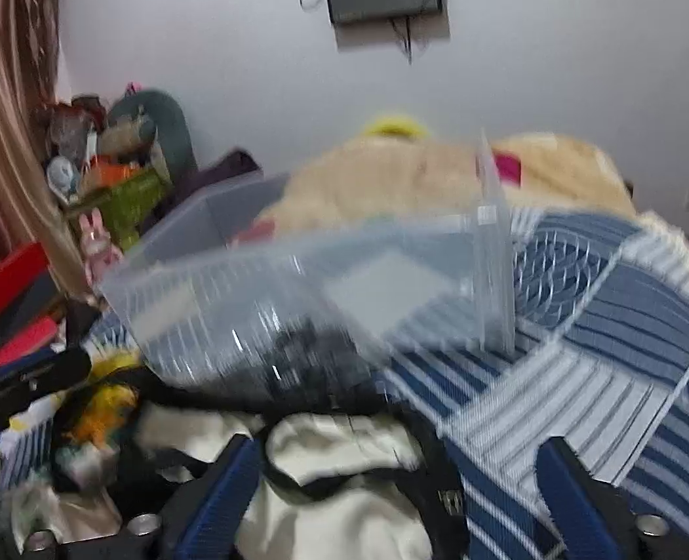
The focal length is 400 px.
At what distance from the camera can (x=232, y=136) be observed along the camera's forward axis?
1.676 m

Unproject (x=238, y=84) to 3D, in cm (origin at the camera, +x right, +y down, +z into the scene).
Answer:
(-46.4, -83.3, 154.0)

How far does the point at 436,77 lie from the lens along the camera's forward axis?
134.7cm

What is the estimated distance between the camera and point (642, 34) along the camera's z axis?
98.3 centimetres

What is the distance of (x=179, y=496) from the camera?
77mm

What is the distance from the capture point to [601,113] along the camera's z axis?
1.212 meters

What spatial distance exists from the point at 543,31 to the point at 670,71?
527mm

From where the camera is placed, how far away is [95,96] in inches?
61.37

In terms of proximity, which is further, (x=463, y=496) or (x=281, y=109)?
(x=281, y=109)

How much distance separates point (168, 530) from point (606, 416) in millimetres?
160

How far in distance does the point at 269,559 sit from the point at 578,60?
162.0 centimetres

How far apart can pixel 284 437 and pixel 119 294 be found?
14.9cm

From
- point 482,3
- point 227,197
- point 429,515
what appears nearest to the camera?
point 429,515

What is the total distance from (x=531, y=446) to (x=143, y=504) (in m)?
0.142

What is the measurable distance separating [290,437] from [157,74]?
196.0 cm

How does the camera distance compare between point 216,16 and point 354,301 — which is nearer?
point 354,301

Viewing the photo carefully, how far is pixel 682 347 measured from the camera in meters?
0.137

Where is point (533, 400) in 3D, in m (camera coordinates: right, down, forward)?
(0.082, 0.052, 0.157)

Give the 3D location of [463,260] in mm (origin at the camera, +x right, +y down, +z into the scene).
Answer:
(50, -9, 166)

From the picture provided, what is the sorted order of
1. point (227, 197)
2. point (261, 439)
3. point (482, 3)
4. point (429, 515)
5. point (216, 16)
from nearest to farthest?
1. point (429, 515)
2. point (261, 439)
3. point (227, 197)
4. point (482, 3)
5. point (216, 16)

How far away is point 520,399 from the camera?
161 mm

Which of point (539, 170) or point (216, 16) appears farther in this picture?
point (216, 16)

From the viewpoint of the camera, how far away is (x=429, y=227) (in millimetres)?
162
